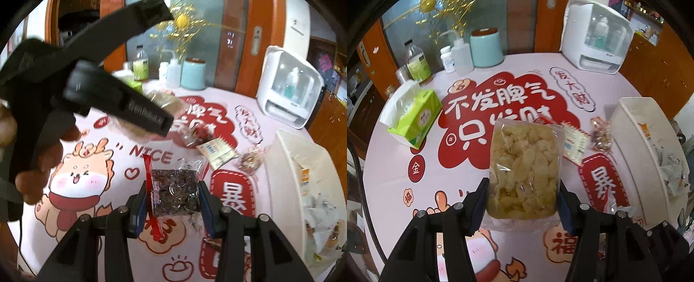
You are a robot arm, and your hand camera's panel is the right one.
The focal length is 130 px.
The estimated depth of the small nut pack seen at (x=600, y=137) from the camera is 24.3 cm.
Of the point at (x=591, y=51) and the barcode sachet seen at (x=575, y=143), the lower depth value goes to the barcode sachet seen at (x=575, y=143).
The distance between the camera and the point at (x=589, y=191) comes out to 21.7 cm.
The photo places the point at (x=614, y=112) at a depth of 24.6 cm.
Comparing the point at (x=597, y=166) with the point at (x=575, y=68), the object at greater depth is the point at (x=575, y=68).
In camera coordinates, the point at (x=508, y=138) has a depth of 11.4 cm.
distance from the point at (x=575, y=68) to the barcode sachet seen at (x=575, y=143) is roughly 36.0 cm
